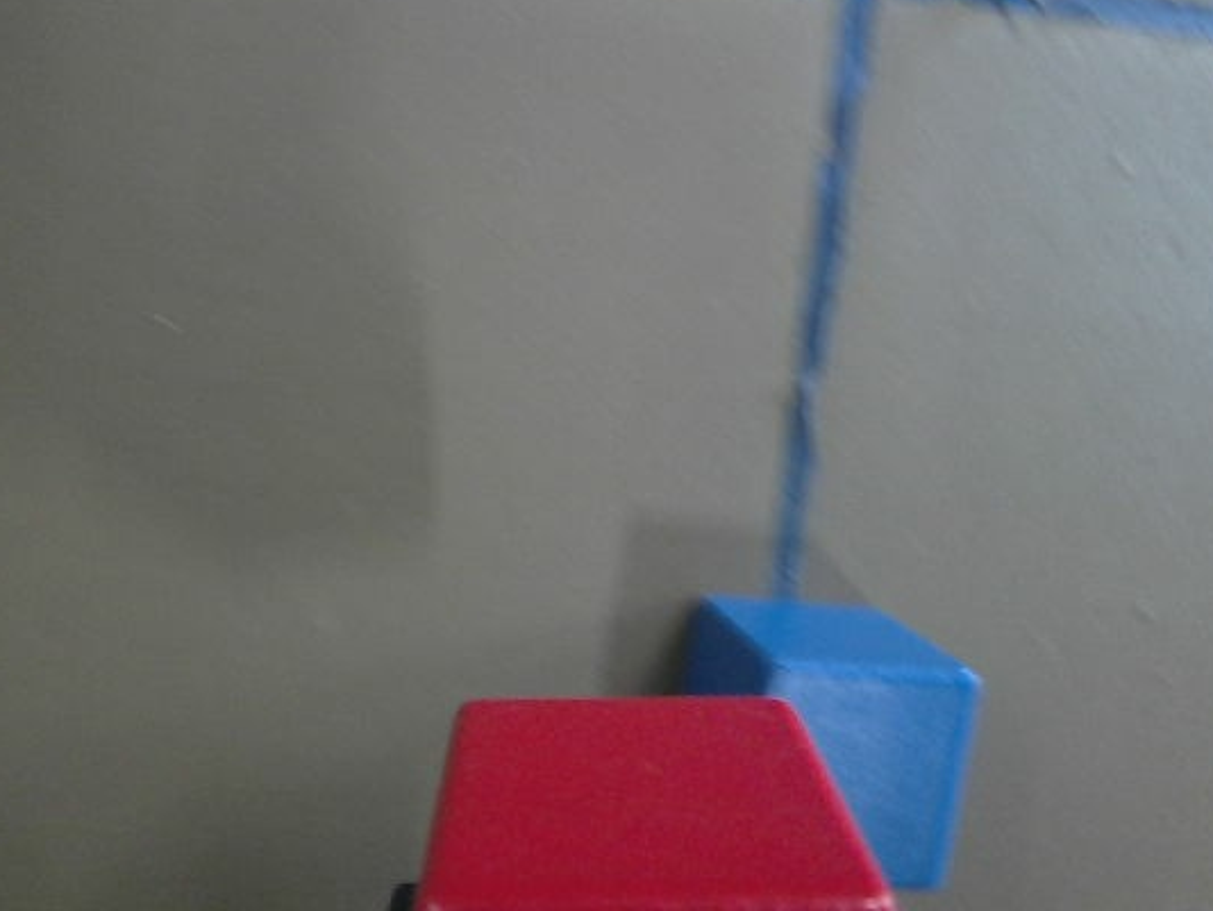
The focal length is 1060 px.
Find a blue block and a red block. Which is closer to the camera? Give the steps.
Blue block: pixel (884, 700), depth ≈ 22.5 cm
Red block: pixel (748, 843), depth ≈ 13.2 cm
Depths: 13.2 < 22.5
Closer: red block
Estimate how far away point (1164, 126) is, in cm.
28.1
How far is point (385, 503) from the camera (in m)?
0.252
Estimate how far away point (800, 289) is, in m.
0.267
